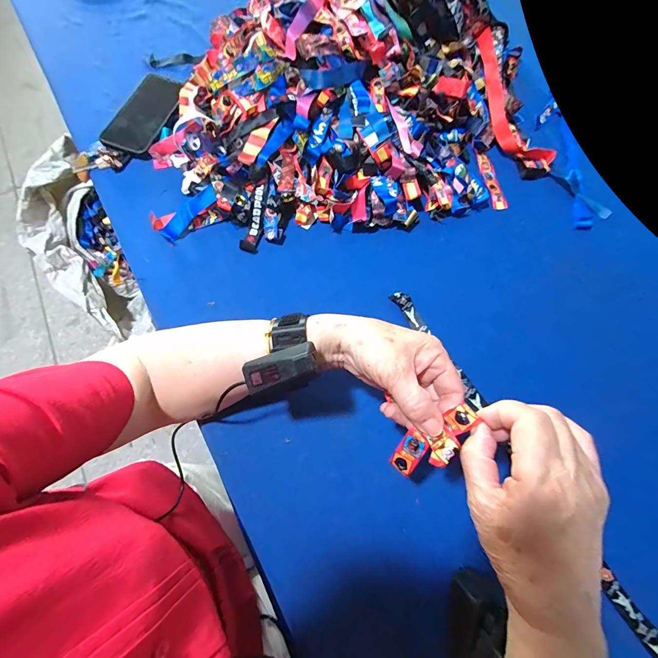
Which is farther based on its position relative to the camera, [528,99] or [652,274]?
[528,99]

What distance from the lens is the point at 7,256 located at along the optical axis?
4.254 ft

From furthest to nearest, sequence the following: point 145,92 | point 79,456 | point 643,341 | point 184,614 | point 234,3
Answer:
1. point 234,3
2. point 145,92
3. point 643,341
4. point 79,456
5. point 184,614

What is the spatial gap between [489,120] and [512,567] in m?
0.60

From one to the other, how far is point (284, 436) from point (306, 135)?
1.289ft

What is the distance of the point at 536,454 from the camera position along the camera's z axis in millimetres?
213

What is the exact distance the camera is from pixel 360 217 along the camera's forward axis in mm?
459

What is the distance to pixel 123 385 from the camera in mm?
298

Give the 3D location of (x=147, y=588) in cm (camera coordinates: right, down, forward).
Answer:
(-12.0, 17.2, 21.8)

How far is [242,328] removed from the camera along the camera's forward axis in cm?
33.6

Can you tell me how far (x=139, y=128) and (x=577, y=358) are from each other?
72.3cm

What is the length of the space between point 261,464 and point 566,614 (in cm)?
27.1

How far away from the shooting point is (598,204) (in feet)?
1.64

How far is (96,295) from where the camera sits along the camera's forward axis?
901 mm

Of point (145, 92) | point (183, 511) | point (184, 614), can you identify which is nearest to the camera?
point (184, 614)

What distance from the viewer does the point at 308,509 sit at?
13.89 inches

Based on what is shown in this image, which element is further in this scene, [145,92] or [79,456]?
[145,92]

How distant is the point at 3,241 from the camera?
1.32 meters

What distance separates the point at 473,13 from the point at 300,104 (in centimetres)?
40.1

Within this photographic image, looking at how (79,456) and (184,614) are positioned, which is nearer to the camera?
(184,614)

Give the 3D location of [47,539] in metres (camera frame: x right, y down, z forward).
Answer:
(-0.168, 0.126, 0.196)

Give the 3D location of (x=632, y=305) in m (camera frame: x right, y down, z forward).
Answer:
(0.417, -0.032, 0.451)

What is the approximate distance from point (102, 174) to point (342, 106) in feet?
1.23
